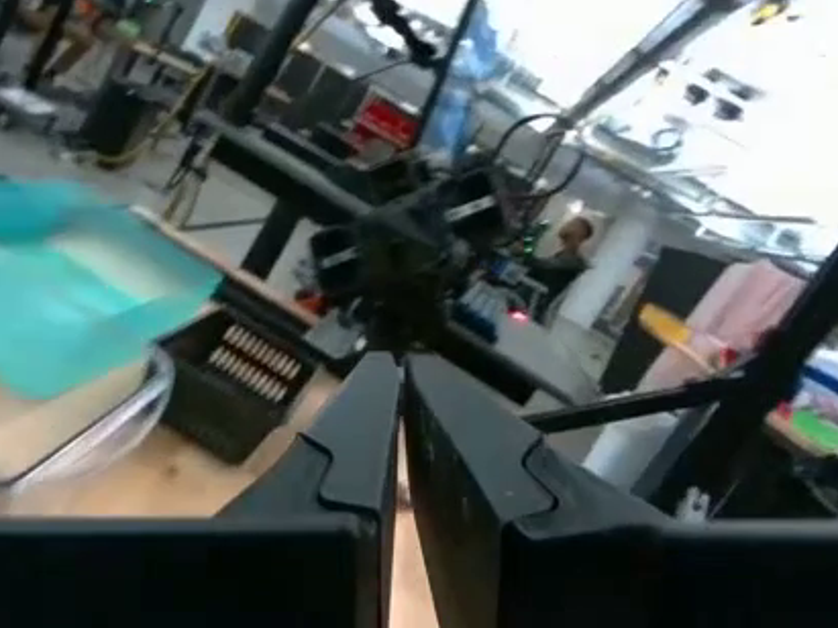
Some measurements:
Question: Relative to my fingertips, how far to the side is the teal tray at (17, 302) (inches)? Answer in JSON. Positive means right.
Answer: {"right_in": -8}

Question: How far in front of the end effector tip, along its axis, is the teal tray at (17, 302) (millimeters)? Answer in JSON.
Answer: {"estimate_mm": 281}

